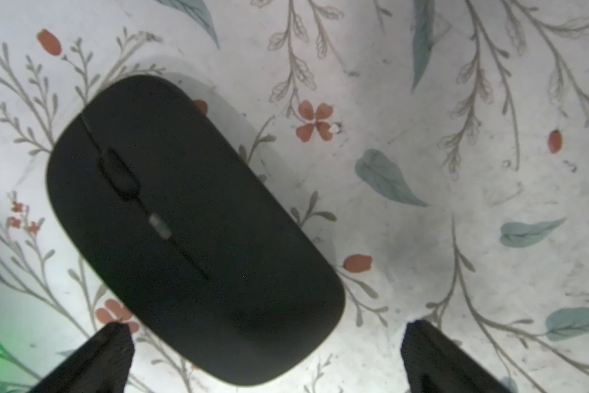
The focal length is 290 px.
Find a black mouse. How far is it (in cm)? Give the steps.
Position in the image: (170, 217)
Endpoints: (82, 112), (294, 365)
Size in pixels = sqrt((294 - 82)**2 + (365 - 112)**2) = 330 px
True size ~ 10.6 cm
Depth = focal length * true size / size in pixels = 290 * 10.6 / 330 = 9.3 cm
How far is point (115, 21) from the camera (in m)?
0.097
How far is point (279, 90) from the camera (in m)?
0.102
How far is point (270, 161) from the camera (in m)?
0.106
